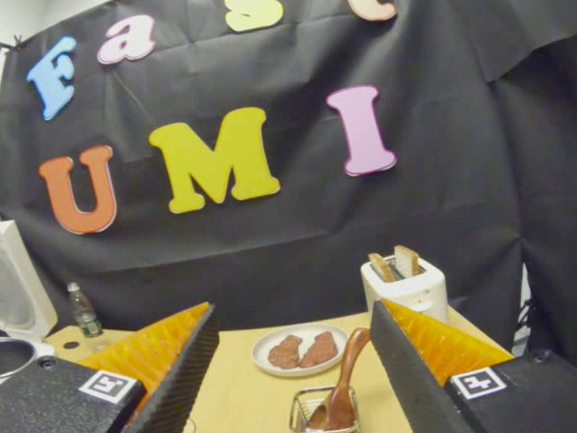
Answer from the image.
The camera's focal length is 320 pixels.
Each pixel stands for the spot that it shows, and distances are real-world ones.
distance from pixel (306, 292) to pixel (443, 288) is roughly 0.496 meters
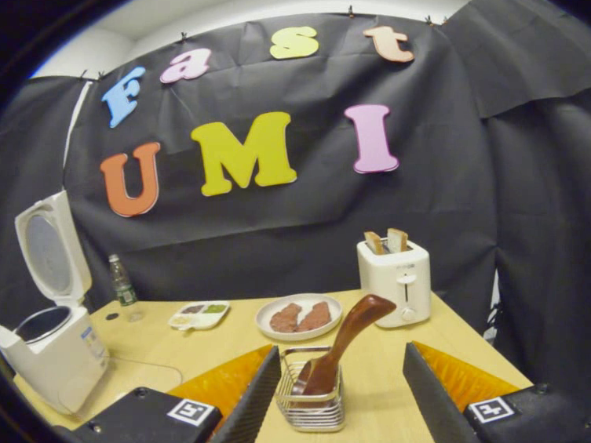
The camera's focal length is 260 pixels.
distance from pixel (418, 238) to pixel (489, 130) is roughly 0.588 meters
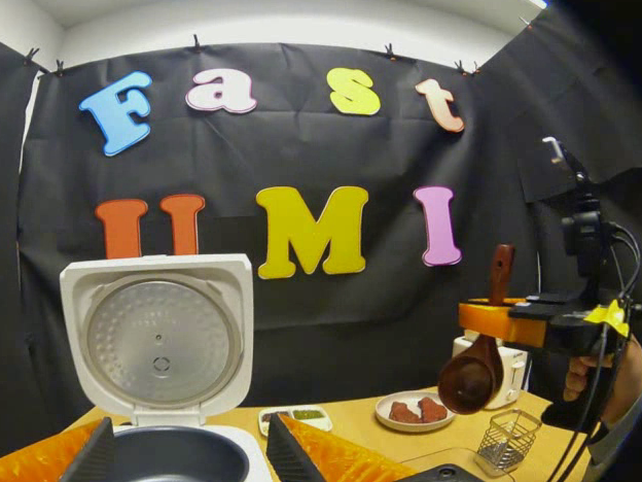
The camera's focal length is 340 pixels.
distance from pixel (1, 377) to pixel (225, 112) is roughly 1.103 meters
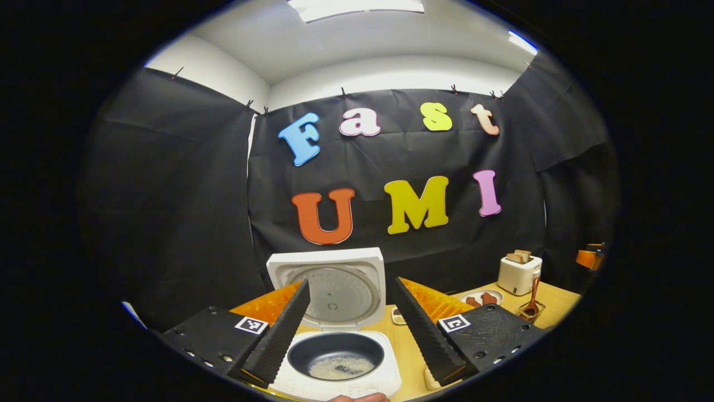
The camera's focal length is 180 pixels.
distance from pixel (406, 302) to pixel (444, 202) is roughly 0.830 meters
